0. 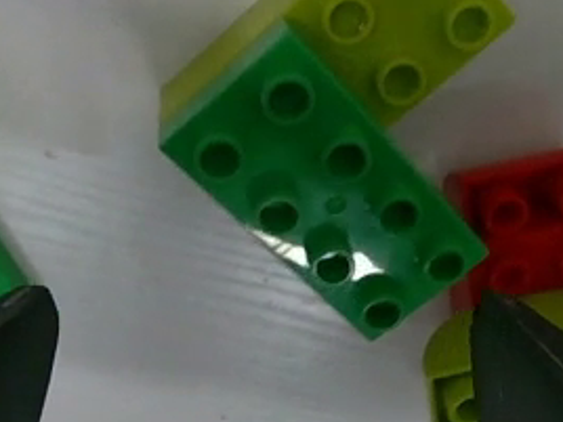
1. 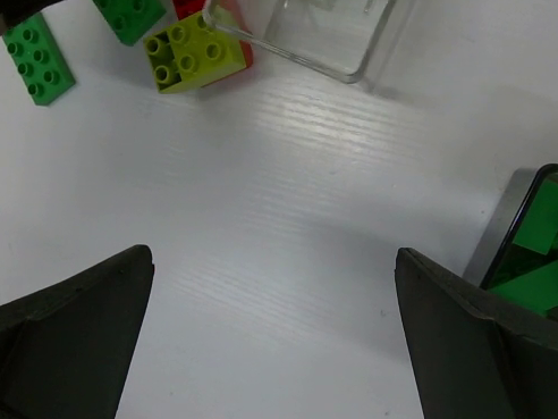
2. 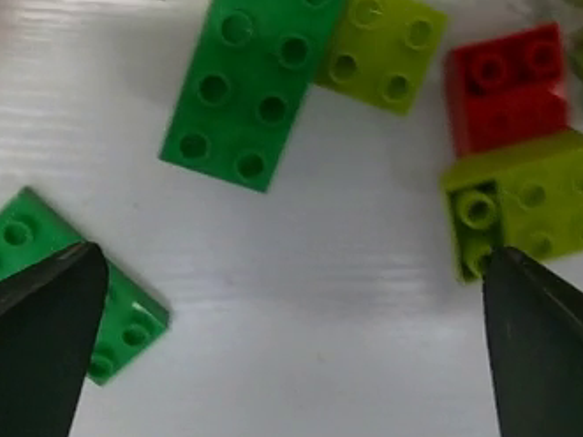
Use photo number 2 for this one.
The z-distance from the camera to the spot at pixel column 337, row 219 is 228 millimeters.
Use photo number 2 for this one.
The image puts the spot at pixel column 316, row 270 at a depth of 234 millimeters.
